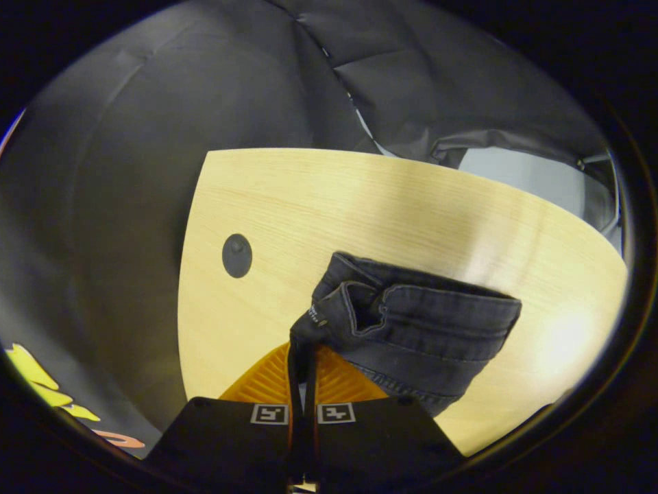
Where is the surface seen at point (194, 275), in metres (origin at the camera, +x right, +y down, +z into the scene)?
(-0.211, 0.051, 0.298)

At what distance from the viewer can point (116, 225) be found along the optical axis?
19.1 cm

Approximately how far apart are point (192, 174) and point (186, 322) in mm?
299

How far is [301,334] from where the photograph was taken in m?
0.136

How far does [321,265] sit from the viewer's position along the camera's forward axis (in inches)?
8.08

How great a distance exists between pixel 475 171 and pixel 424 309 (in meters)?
0.844

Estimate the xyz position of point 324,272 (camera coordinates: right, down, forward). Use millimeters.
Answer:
(-4, 27, 204)

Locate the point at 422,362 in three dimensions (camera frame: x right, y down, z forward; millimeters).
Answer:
(77, 100, 139)

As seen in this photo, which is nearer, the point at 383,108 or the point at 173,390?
the point at 173,390

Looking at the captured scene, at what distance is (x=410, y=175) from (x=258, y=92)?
293 millimetres

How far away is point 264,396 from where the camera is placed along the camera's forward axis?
0.238 ft

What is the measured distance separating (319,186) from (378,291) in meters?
0.120

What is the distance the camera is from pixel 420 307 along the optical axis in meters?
0.148

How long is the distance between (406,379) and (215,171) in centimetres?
36.1

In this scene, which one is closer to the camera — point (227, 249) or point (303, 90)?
point (227, 249)

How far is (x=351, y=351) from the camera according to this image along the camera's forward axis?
153mm

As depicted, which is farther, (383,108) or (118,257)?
(383,108)

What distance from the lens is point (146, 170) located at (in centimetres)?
20.9

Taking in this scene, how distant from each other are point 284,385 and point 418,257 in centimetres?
14.0

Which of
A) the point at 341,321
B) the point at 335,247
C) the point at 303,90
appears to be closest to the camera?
the point at 341,321

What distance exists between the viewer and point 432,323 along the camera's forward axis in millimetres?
143

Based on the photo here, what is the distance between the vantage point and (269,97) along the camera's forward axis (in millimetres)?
278

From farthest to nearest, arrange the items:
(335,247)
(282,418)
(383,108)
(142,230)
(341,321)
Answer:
1. (383,108)
2. (142,230)
3. (335,247)
4. (341,321)
5. (282,418)
